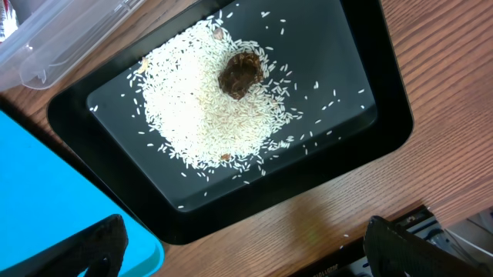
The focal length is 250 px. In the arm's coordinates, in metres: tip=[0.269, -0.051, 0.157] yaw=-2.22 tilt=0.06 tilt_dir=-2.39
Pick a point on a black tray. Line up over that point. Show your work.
Black tray: pixel (372, 128)
Spot straight below the gripper: (236, 104)
Offset right in the image ≈ 0.140 m
Offset up in the image ≈ -0.027 m
Image right, in the arm's axes = (cos(yaw), sin(yaw)) = (cos(-2.22), sin(-2.22)) = (-0.605, -0.797)
Image up, in the arm's axes = (-sin(yaw), cos(yaw)) = (0.797, -0.605)
Move = offset right * image right + offset up * image up = 0.140 * (-0.605, -0.797) + (-0.027) * (0.797, -0.605) = (-0.106, -0.095) m
Target = tip + move = (0.269, -0.051) + (-0.106, -0.095) = (0.163, -0.146) m
Length of the move = sqrt((-0.106)^2 + (-0.095)^2) = 0.142 m
Lined up to begin with (within 0.02 m)? 0.142 >= 0.02, so no
